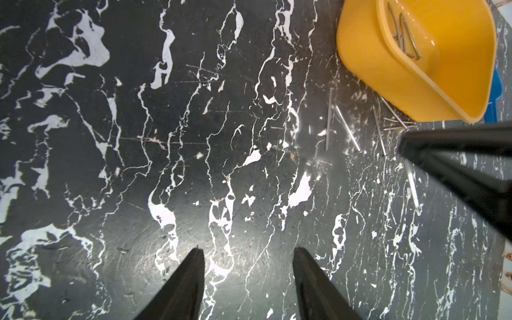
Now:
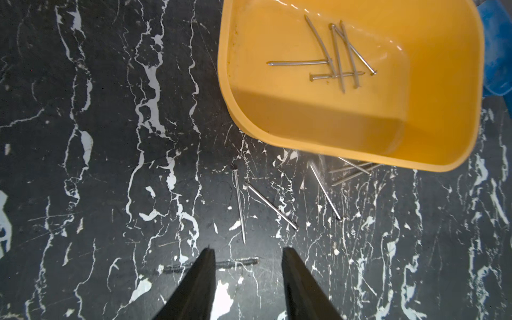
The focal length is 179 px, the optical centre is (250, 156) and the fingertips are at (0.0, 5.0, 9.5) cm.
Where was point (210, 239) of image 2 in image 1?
[305, 136]
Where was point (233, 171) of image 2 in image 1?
[328, 91]
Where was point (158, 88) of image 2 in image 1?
[293, 5]
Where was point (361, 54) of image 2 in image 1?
[414, 41]
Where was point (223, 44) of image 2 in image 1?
out of view
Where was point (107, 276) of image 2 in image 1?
[232, 137]
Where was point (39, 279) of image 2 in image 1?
[183, 117]
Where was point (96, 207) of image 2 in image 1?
[235, 76]
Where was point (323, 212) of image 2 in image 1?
[374, 147]
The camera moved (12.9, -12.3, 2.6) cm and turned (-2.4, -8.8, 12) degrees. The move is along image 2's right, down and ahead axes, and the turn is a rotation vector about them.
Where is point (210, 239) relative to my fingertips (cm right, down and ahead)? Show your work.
Match in image 1: (305, 136)
Lens distortion: small
With the camera's turn undone = (305, 136) rotated by (2.4, 8.8, -12) degrees = (330, 112)
Shift in y = 112 − 239 = -127 px
Pixels from centre = 112 − 156 = -44 px
Depth = (focal length × move down − pixels from centre × move ahead) / shift = (179 × (-12.3) − (-44) × 2.6) / (-127) = (-2201.7 − (-114.4)) / (-127) = -2087.3 / (-127) = 16.4 cm
Right of the camera ≈ -3.6 cm
Down from the camera ≈ 7.2 cm
Offset = (right, down, depth) − fingertips = (-3.6, 7.2, 16.4) − (0.0, 5.0, 9.5) = (-3.6, 2.2, 6.9) cm
Between the fingers? no
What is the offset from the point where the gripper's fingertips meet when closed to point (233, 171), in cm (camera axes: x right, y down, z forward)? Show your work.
Match in image 1: (328, 91)
Lens distortion: small
With the camera's turn undone = (328, 91) rotated by (2.4, 8.8, -12) degrees = (347, 57)
Shift in x = 347 − 233 = 114 px
Pixels from centre = 347 − 250 = 97 px
Depth = (focal length × move right − pixels from centre × move ahead) / shift = (179 × 12.9 − 97 × 2.6) / 114 = (2309.1 − 252.2) / 114 = 2056.9 / 114 = 18.0 cm
Right of the camera = (x − centre x) × depth / focal length = (233 − 250) × 18.0 / 179 = -1.7 cm
Down from the camera = (y − centre y) × depth / focal length = (171 − 156) × 18.0 / 179 = 1.5 cm
Offset = (right, down, depth) − fingertips = (-1.7, 1.5, 18.0) − (0.0, 5.0, 9.5) = (-1.7, -3.5, 8.5) cm
Between the fingers? no
